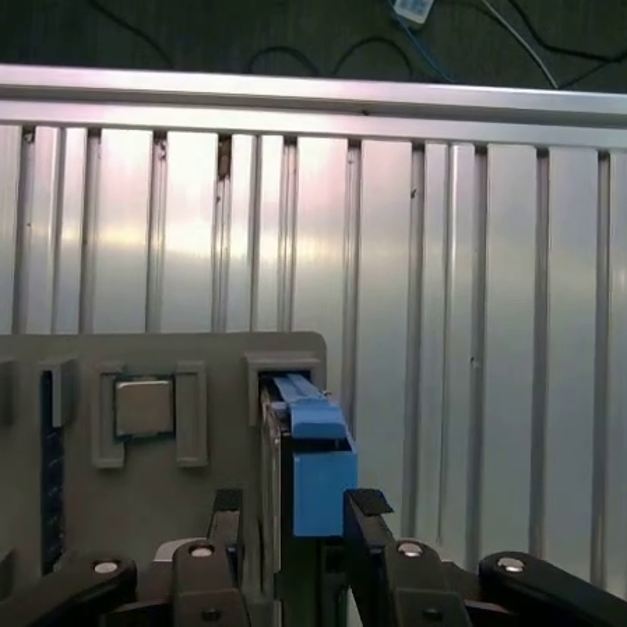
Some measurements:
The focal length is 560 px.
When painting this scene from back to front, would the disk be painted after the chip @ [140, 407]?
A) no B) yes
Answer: B
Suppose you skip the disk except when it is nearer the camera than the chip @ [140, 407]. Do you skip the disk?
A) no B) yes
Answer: A
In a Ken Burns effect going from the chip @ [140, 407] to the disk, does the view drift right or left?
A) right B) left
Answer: A
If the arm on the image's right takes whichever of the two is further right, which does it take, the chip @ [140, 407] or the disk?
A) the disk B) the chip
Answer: A
